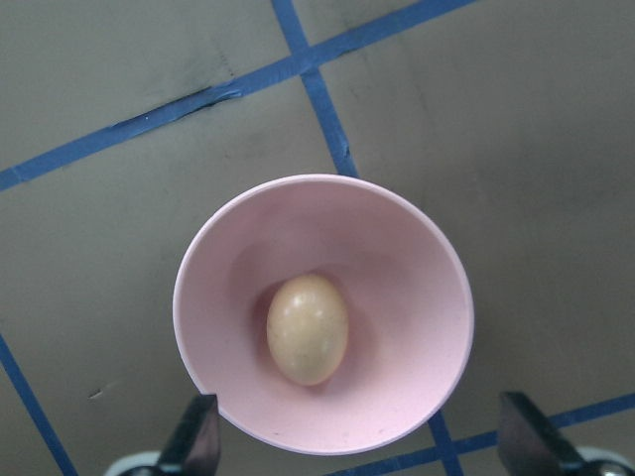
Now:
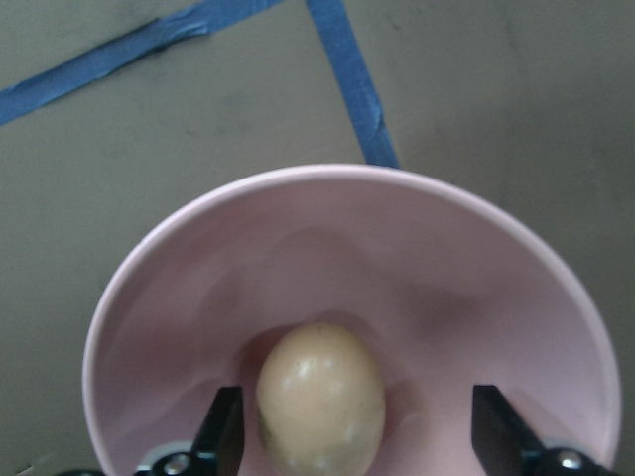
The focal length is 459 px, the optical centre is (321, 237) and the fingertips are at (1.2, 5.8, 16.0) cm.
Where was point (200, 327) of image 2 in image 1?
[235, 280]
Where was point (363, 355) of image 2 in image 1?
[334, 291]
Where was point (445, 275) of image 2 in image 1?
[385, 245]
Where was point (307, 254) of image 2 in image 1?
[300, 233]
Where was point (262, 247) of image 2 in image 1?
[273, 228]
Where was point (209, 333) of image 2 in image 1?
[239, 285]
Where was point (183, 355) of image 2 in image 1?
[224, 297]
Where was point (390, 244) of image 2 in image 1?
[352, 226]
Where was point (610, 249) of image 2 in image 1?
[489, 232]
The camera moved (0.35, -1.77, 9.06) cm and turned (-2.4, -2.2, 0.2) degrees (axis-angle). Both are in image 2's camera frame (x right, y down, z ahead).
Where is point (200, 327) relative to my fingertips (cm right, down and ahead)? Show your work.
Same point in image 1: (235, 280)
Lens distortion: small
Corrected for the turn = (235, 280) rotated by (2.4, 2.2, -0.2) degrees = (253, 261)
Shift in y = 261 - 327 = -66 px
Pixels from centre = 261 - 237 = 24 px
Depth = (focal length * move down - pixels from centre * move ahead) / shift = (459 * (-1.77) - 24 * 9.06) / (-66) = (-812.43 - 217.44) / (-66) = -1029.87 / (-66) = 15.6 cm
Right of the camera = (x - centre x) * depth / focal length = (200 - 321) * 15.6 / 459 = -4.1 cm
Down from the camera = (y - centre y) * depth / focal length = (327 - 237) * 15.6 / 459 = 3.1 cm
Offset = (right, down, depth) - fingertips = (-4.1, 3.1, 15.6) - (1.2, 5.8, 16.0) = (-5.3, -2.7, -0.4) cm
Between the fingers? no
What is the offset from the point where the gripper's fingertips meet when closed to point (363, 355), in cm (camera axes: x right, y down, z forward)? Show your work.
Same point in image 1: (334, 291)
Lens distortion: small
Corrected for the turn = (334, 291) rotated by (2.4, 2.2, -0.2) degrees = (352, 272)
Shift in y = 272 - 355 = -83 px
Pixels from centre = 272 - 237 = 35 px
Depth = (focal length * move down - pixels from centre * move ahead) / shift = (459 * (-1.77) - 35 * 9.06) / (-83) = (-812.43 - 317.1) / (-83) = -1129.53 / (-83) = 13.6 cm
Right of the camera = (x - centre x) * depth / focal length = (363 - 321) * 13.6 / 459 = 1.2 cm
Down from the camera = (y - centre y) * depth / focal length = (355 - 237) * 13.6 / 459 = 3.5 cm
Offset = (right, down, depth) - fingertips = (1.2, 3.5, 13.6) - (1.2, 5.8, 16.0) = (0.0, -2.3, -2.4) cm
Between the fingers? no
